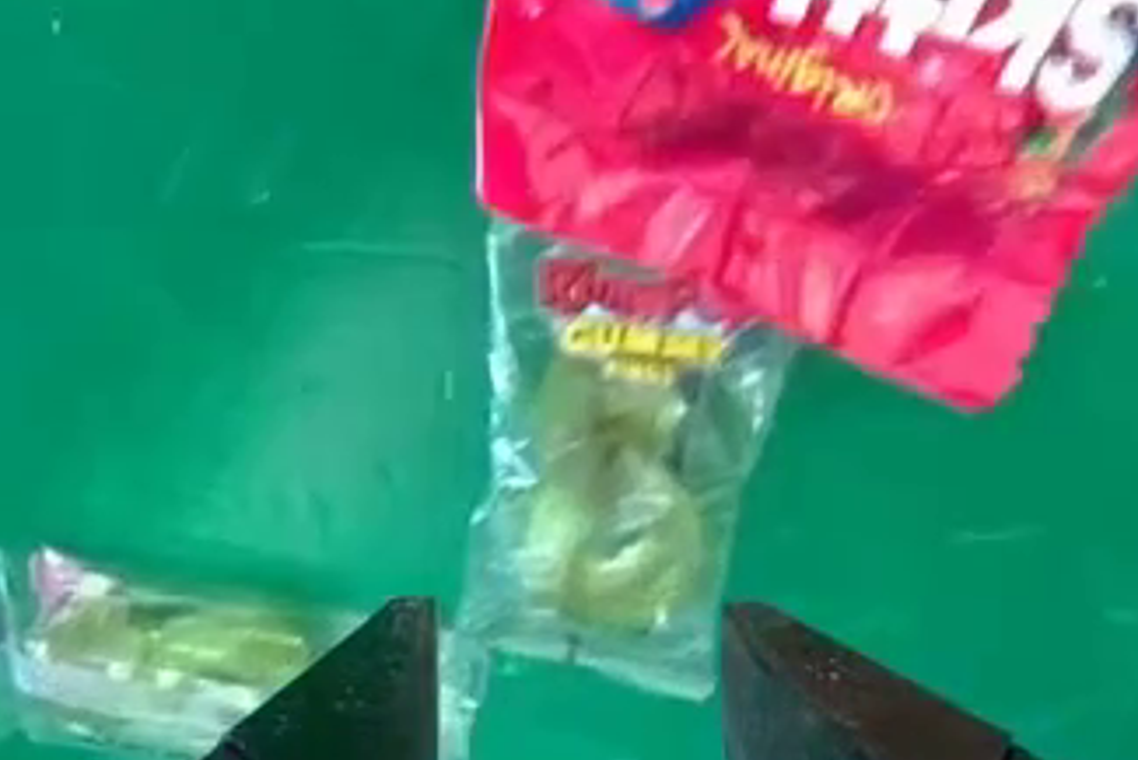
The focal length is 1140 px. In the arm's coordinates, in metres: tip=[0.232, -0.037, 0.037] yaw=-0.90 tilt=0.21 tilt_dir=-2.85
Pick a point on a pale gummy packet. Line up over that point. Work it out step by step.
Pale gummy packet: pixel (600, 478)
Going straight down, the gripper lands at: (585, 440)
Error right in the image ≈ 0.002 m
Error up in the image ≈ -0.007 m
Image right, in the arm's axes = (cos(yaw), sin(yaw)) = (cos(-0.90), sin(-0.90)) = (0.622, -0.783)
Image up, in the arm's axes = (-sin(yaw), cos(yaw)) = (0.783, 0.622)
Move = error right * image right + error up * image up = 0.002 * (0.622, -0.783) + (-0.007) * (0.783, 0.622) = (-0.004, -0.006) m
Goal = tip + move = (0.232, -0.037) + (-0.004, -0.006) = (0.228, -0.043) m
Distance to move = sqrt((-0.004)^2 + (-0.006)^2) = 0.007 m
Lined up before moving (within 0.02 m)? 0.007 < 0.02, so yes
